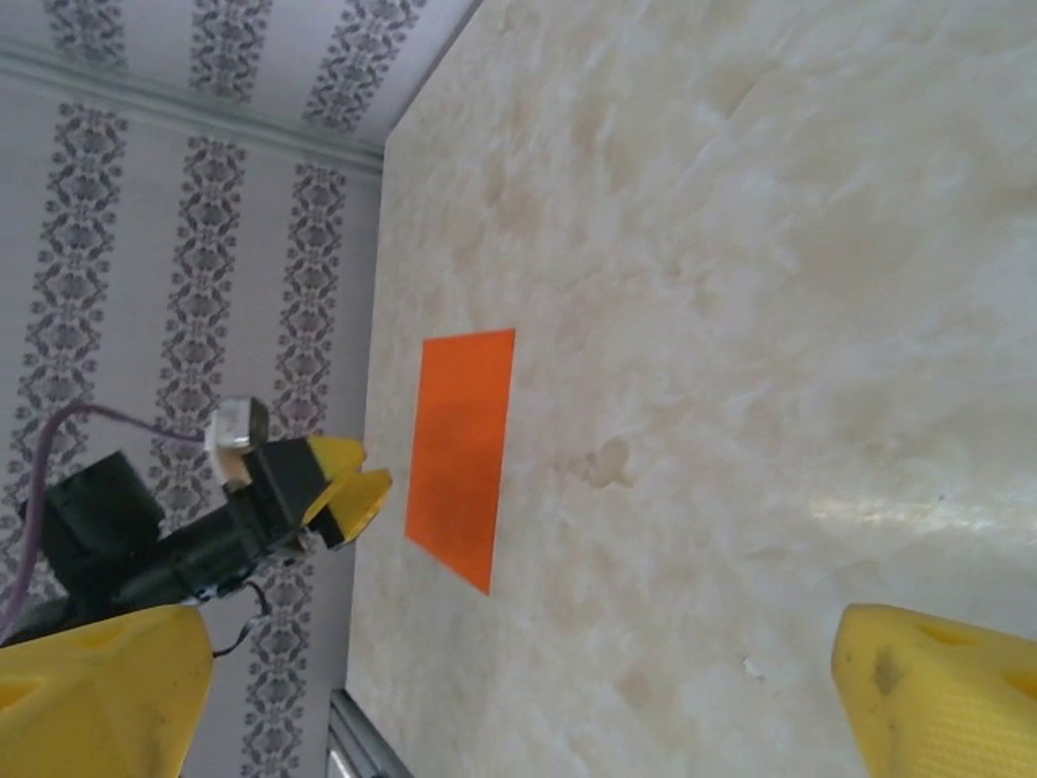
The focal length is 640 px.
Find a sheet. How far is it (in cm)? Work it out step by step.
Pixel: (462, 438)
Edges: (447, 566), (469, 334)
Size in the image = sqrt((469 - 447)^2 + (566 - 334)^2) = 233 px
True size: about 19.6 cm
Depth = focal length * true size / size in the image = 640 * 19.6 / 233 = 53.8 cm
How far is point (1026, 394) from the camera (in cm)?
18.2
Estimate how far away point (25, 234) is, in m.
0.712
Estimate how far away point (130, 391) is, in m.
0.747
